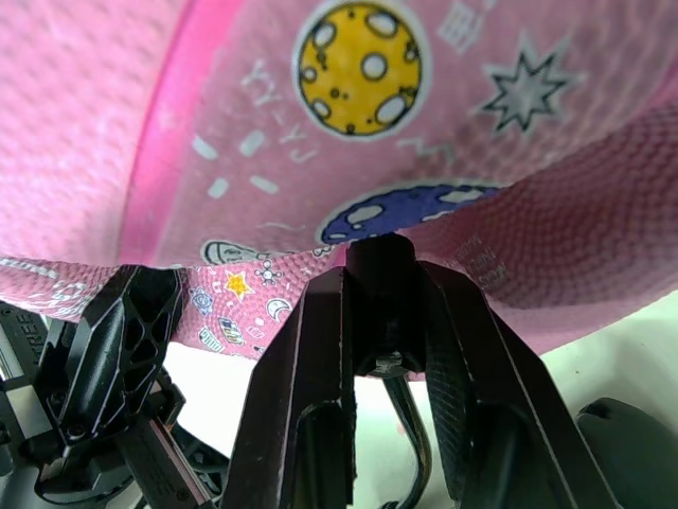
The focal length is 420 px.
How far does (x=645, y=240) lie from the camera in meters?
0.073

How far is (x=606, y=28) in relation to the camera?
5.3 centimetres

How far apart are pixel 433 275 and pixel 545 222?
2.6 centimetres

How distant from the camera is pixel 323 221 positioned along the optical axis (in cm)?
6.5

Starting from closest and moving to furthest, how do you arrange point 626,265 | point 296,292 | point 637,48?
point 637,48
point 626,265
point 296,292

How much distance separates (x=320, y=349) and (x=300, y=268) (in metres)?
0.047

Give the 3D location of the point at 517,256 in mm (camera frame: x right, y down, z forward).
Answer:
(39, 1, 91)

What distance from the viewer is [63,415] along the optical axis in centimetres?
12.7

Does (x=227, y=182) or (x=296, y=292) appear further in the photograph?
(x=296, y=292)

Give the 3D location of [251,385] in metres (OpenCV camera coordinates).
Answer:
(-0.014, 0.021, 0.066)

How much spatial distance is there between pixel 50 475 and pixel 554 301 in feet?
0.487

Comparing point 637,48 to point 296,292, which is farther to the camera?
point 296,292

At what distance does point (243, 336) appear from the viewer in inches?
5.14

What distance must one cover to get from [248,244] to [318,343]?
0.064 feet

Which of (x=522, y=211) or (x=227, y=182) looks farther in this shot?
(x=522, y=211)

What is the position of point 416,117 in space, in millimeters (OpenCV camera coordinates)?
(10, -18, 57)

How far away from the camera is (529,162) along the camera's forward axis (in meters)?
0.061

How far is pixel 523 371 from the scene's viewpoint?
2.53 inches

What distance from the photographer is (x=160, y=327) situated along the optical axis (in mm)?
131

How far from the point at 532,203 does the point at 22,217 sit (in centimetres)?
9.1

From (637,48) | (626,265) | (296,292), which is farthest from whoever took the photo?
(296,292)

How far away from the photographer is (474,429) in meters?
0.061

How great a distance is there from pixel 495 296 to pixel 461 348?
0.037 metres
